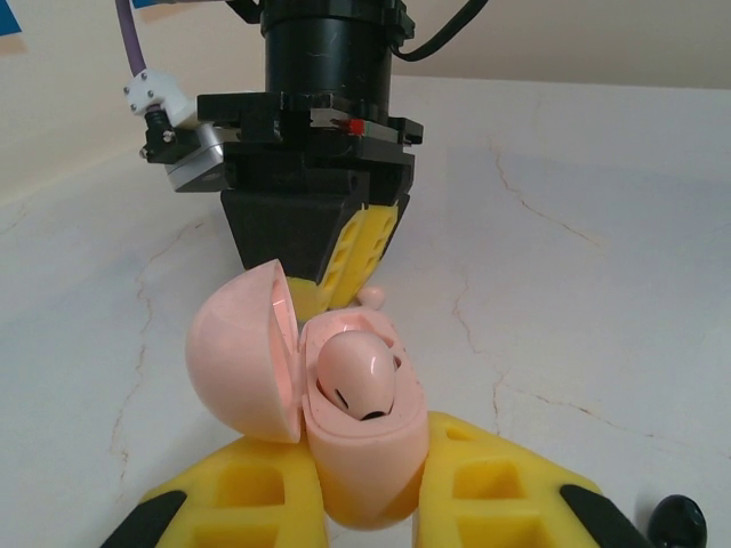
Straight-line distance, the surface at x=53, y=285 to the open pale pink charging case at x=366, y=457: 312 millimeters.
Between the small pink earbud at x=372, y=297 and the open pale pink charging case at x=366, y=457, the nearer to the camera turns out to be the open pale pink charging case.
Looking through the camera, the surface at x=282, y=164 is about 181 millimeters away.
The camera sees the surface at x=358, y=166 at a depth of 193 millimeters.
